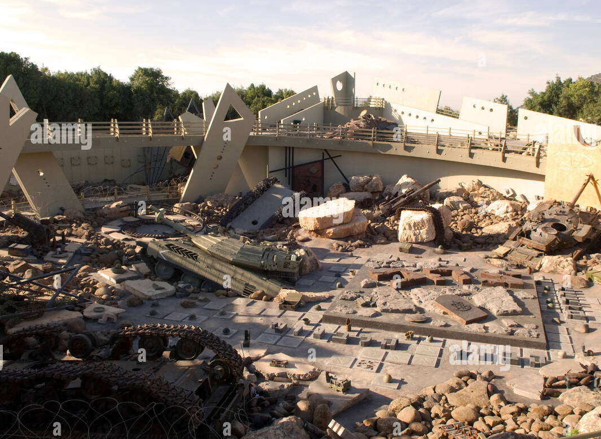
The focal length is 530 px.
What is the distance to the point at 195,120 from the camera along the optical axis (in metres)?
29.2

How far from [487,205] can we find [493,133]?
4835 millimetres

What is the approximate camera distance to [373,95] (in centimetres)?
3656

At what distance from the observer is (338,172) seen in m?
25.8

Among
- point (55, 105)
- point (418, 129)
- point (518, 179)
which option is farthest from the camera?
point (55, 105)

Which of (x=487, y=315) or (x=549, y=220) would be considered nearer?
(x=487, y=315)

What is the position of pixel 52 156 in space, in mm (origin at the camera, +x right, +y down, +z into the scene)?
(-9392, -2363, 20455)

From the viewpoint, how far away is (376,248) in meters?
18.1

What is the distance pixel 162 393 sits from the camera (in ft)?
22.7

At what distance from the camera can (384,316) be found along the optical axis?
40.1 ft

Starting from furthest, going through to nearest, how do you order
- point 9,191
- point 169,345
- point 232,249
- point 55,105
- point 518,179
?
point 55,105, point 9,191, point 518,179, point 232,249, point 169,345

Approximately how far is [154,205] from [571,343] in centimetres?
1717

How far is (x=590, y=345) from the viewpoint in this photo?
10.8 meters

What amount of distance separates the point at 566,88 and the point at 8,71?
146 feet

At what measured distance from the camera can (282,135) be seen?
25480 millimetres

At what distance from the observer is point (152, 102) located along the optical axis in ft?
148

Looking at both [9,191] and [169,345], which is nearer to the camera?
[169,345]

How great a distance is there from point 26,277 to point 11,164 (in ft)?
17.7

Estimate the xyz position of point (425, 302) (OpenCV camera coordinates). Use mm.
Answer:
(3046, 2028, 12880)

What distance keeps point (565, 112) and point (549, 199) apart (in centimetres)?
3291

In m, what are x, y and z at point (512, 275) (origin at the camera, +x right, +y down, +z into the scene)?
(5.90, 1.56, 14.59)

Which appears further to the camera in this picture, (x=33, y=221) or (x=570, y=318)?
(x=33, y=221)

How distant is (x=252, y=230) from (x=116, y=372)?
45.0ft
